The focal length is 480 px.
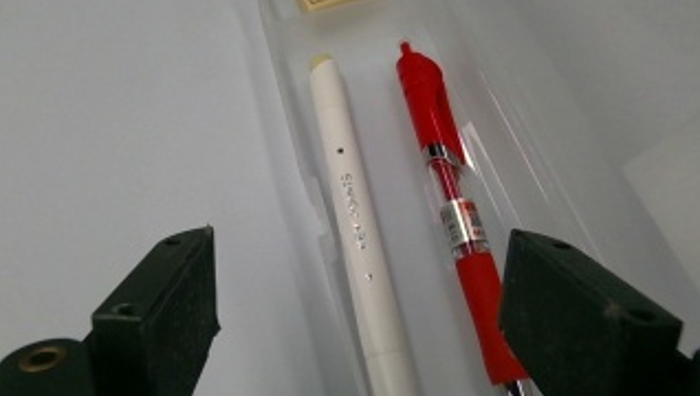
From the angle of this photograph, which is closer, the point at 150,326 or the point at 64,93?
the point at 150,326

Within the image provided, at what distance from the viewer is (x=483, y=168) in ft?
0.583

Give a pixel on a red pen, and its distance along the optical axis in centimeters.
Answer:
[450,192], 16.1 centimeters

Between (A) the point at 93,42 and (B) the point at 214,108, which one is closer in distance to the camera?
(B) the point at 214,108

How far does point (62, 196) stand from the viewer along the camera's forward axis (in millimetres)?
179

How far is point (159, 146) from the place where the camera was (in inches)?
7.44

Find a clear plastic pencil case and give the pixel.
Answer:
[287,126]

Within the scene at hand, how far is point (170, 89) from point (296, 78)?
5.5cm

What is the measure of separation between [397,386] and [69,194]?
0.144 m

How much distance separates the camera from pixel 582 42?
204mm

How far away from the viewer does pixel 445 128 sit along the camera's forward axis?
0.173 metres

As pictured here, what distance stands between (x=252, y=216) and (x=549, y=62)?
0.132 m

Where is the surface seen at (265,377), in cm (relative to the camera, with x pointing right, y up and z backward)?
(-2.7, -5.6, -14.5)

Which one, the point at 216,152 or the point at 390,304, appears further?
the point at 216,152

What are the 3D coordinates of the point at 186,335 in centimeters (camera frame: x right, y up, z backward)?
(-2.7, -2.3, -7.6)

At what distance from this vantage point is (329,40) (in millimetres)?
211

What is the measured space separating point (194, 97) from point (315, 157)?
0.202ft

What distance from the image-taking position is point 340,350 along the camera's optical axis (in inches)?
5.83

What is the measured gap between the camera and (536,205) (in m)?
0.170

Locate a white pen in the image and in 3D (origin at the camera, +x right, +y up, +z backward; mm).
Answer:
[357, 234], at (2, -12, -154)
